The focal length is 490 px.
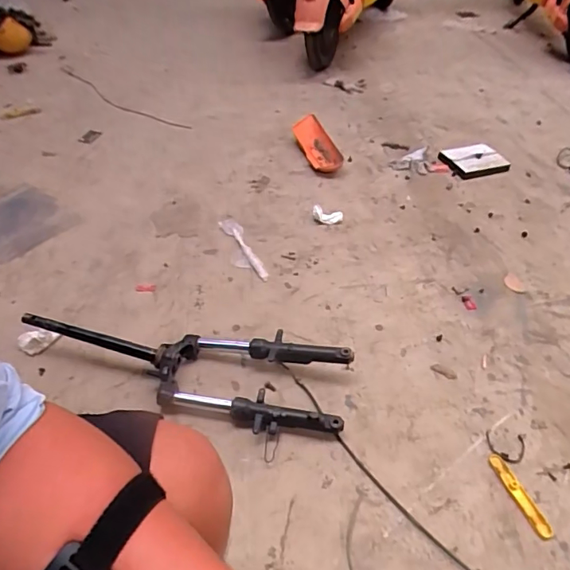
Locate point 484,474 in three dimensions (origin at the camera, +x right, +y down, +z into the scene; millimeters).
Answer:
(370, 352, 901)

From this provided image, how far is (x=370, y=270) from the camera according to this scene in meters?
1.29

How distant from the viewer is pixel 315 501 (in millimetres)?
870

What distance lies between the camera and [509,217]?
4.861 feet

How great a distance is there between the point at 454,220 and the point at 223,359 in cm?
80.9

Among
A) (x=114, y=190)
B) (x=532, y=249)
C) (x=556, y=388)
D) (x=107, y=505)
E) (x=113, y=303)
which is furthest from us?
(x=114, y=190)

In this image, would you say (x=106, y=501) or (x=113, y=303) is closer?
(x=106, y=501)

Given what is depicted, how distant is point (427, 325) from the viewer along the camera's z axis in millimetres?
1157

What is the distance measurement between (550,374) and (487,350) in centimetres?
13.5

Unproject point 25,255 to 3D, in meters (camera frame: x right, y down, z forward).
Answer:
(-0.702, -0.081, 1.315)

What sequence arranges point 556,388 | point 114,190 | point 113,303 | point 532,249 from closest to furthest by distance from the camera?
point 556,388
point 113,303
point 532,249
point 114,190

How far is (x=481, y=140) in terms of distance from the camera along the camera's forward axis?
1.72m

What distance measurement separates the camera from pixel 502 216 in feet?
4.85

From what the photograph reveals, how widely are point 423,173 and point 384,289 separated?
22.26 inches

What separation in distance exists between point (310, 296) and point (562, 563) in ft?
2.39

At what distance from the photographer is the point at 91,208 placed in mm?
1500

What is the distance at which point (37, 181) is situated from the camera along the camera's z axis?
1.62m

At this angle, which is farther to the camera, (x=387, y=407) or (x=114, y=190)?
(x=114, y=190)

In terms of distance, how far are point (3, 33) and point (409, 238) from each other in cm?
207.0

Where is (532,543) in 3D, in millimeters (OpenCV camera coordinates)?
(417, 435, 818)

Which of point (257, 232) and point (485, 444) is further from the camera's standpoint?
point (257, 232)

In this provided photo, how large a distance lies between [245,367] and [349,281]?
1.268 feet

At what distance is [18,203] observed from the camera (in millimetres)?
1461
